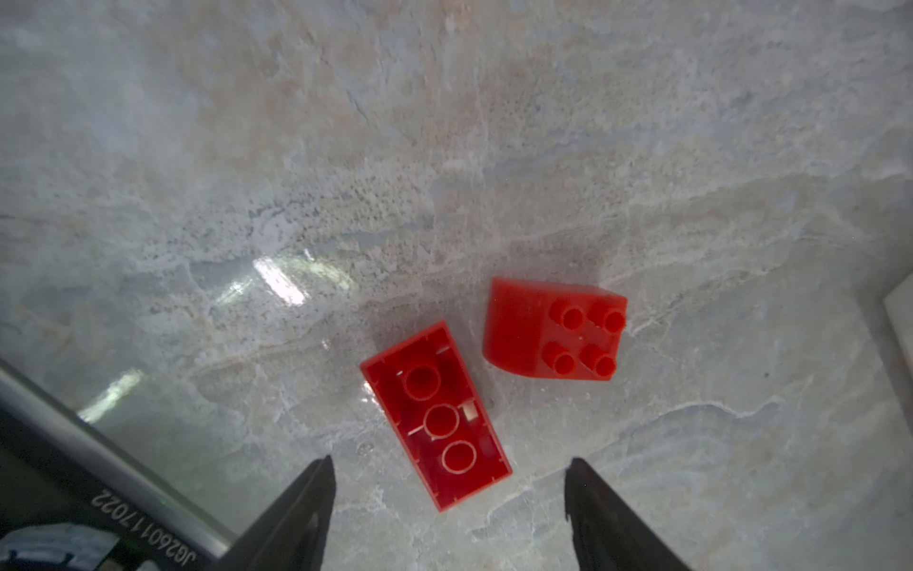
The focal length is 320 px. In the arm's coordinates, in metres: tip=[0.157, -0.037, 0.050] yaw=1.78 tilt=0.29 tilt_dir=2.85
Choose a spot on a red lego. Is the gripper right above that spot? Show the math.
Red lego: pixel (416, 375)
Spot straight below the gripper: (437, 429)
Error right in the image ≈ -0.007 m
Error up in the image ≈ 0.018 m
Image right, in the arm's axes = (cos(yaw), sin(yaw)) = (cos(1.78), sin(1.78)) = (-0.208, 0.978)
Image up, in the arm's axes = (-sin(yaw), cos(yaw)) = (-0.978, -0.208)
Move = error right × image right + error up × image up = -0.007 × (-0.208, 0.978) + 0.018 × (-0.978, -0.208) = (-0.016, -0.011) m
Goal = tip + move = (0.157, -0.037) + (-0.016, -0.011) = (0.141, -0.048) m
Distance to move = √((-0.016)² + (-0.011)²) = 0.019 m
Lined up (within 0.02 m)? 0.019 < 0.02, so yes
